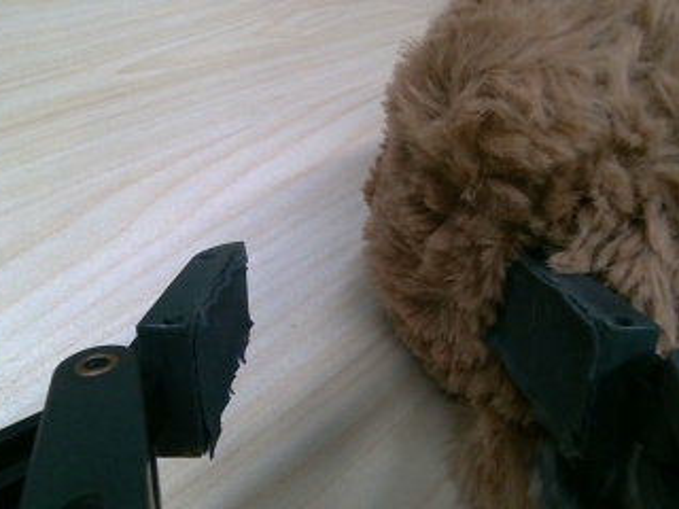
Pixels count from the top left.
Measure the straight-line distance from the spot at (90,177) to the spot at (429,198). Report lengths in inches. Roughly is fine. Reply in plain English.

Straight-line distance, the spot at (90,177) to the spot at (429,198): 5 inches.

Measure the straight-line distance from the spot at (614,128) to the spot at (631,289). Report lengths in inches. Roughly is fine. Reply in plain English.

Straight-line distance, the spot at (614,128) to the spot at (631,289): 1 inch.

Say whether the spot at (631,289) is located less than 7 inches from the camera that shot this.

yes

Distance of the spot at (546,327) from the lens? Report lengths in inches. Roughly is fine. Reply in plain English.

Seen from the camera, the spot at (546,327) lies at a depth of 3 inches.

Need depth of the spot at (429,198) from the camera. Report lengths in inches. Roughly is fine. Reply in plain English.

The camera is separated from the spot at (429,198) by 4 inches.

